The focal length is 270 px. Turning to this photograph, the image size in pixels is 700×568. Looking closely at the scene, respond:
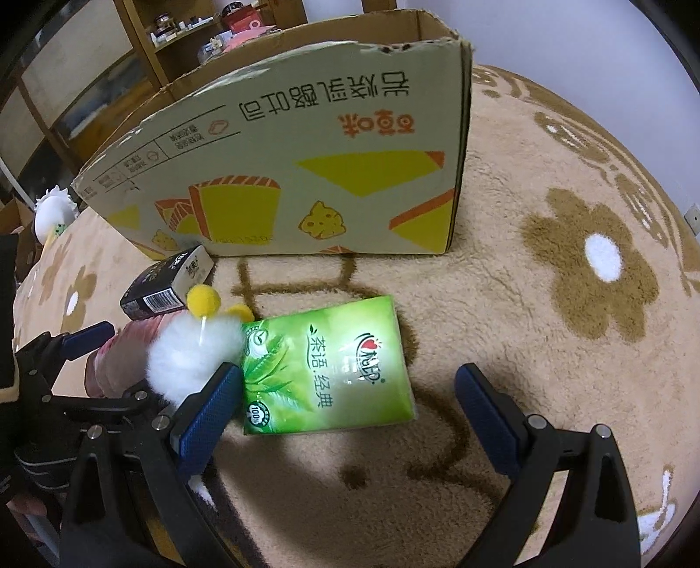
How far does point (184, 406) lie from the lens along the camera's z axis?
72 millimetres

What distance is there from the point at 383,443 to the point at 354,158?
0.401 ft

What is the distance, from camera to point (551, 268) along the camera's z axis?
0.128 m

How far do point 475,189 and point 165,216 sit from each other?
0.201 metres

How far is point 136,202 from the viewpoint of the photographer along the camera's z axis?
120 mm

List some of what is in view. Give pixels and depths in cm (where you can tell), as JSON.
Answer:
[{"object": "flower-patterned carpet", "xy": [591, 262]}, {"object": "green tissue pack", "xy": [328, 367], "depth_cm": 10.1}]

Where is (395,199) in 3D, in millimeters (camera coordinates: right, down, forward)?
(20, -38, 109)

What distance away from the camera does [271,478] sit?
10.7 centimetres

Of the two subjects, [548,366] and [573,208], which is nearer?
[548,366]

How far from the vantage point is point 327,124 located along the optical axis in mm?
79

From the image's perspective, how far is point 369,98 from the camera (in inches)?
2.69

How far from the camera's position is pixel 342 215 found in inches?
4.84

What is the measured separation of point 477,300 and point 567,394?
0.244ft

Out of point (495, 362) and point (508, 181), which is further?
point (508, 181)

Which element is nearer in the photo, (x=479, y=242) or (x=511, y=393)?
(x=511, y=393)

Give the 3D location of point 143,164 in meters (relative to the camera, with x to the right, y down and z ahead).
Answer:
(-0.101, -0.061, 0.092)

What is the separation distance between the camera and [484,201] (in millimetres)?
155

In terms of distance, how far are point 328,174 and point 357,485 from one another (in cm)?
13.8
